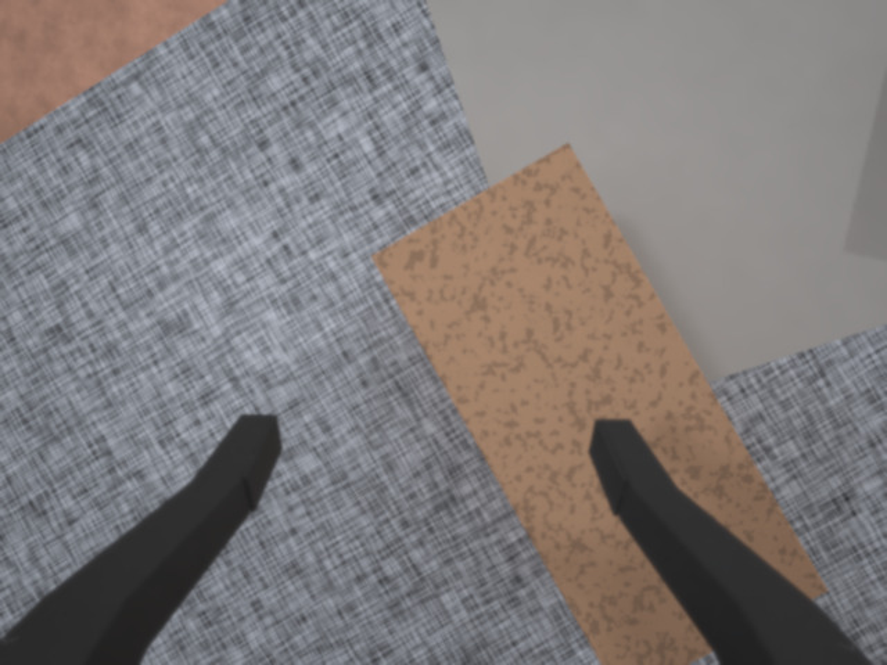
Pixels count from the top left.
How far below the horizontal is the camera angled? 88 deg
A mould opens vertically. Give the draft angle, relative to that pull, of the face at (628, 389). 90 deg
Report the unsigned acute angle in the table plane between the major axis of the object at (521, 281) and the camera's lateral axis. 60 deg
